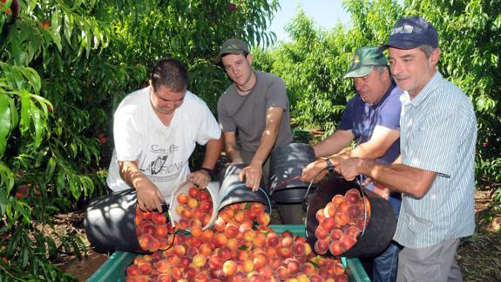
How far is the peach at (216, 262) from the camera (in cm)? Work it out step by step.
Opposite edges: (208, 261), (224, 261)
True size ≈ 7.4 cm
Size in pixels = 224 − 208 = 16 px
Focal length ≈ 400 px
Depth = focal length × true size / size in pixels = 400 × 7.4 / 16 = 185.0 cm
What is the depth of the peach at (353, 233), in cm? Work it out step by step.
Opposite edges: (345, 229), (358, 235)
True size ≈ 6.7 cm
Size in pixels = √((358 − 345)² + (235 − 229)²) = 14 px
Depth = focal length × true size / size in pixels = 400 × 6.7 / 14 = 191.4 cm
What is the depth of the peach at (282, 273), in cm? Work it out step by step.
Opposite edges: (279, 266), (286, 279)
True size ≈ 6.6 cm
Size in pixels = √((286 − 279)² + (279 − 266)²) = 15 px
Depth = focal length × true size / size in pixels = 400 × 6.6 / 15 = 176.0 cm
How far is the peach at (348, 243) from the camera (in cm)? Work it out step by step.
Opposite edges: (341, 248), (354, 238)
True size ≈ 7.2 cm
Size in pixels = √((354 − 341)² + (248 − 238)²) = 16 px
Depth = focal length × true size / size in pixels = 400 × 7.2 / 16 = 180.0 cm
